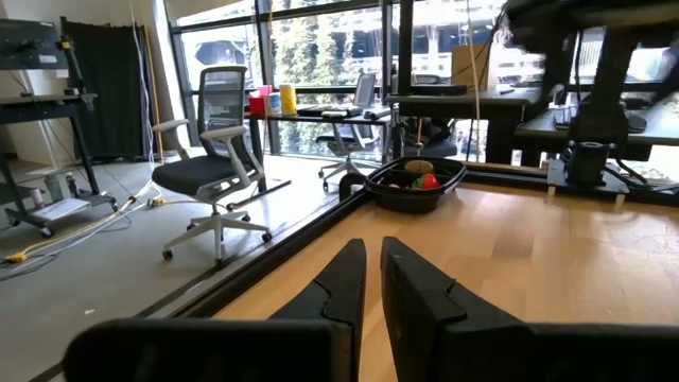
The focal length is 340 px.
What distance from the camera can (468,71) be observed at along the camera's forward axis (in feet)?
3.613

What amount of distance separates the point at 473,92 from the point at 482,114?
3.99 inches

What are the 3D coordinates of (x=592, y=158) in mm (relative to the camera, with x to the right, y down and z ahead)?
(445, -64, 607)

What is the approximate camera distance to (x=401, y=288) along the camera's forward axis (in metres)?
0.078

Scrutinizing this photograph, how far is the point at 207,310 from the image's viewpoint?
35.5 cm

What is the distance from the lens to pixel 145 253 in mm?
2098

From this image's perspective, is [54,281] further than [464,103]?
Yes

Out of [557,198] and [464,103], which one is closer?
[557,198]

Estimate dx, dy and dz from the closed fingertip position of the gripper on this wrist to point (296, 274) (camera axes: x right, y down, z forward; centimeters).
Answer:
(-6.7, 7.9, 31.4)

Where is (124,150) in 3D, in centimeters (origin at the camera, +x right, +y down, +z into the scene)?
(-238.1, -48.2, 372.1)

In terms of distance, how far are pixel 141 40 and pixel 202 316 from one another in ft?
13.494

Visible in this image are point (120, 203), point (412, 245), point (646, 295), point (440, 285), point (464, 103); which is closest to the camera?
point (440, 285)

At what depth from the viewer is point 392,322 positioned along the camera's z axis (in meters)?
0.088

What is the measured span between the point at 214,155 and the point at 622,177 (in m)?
1.978

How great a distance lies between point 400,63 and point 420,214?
2.189ft

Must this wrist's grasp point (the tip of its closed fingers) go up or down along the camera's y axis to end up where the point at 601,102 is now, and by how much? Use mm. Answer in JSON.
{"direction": "up", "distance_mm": 168}

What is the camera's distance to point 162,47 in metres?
3.606

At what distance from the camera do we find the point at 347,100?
10.873ft

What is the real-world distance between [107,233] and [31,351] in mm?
1134

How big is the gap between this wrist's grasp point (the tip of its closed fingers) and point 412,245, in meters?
0.379

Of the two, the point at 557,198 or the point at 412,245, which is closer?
the point at 412,245

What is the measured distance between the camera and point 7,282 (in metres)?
1.835

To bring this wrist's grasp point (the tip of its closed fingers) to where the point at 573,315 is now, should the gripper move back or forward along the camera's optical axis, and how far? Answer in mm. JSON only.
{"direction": "forward", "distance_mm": 219}

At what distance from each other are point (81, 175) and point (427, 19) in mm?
3253

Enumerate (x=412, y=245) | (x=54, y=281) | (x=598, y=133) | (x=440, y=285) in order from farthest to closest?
(x=54, y=281)
(x=598, y=133)
(x=412, y=245)
(x=440, y=285)

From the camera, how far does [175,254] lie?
6.784ft

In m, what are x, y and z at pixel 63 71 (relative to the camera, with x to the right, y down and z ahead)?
(-1.946, -0.854, 2.365)
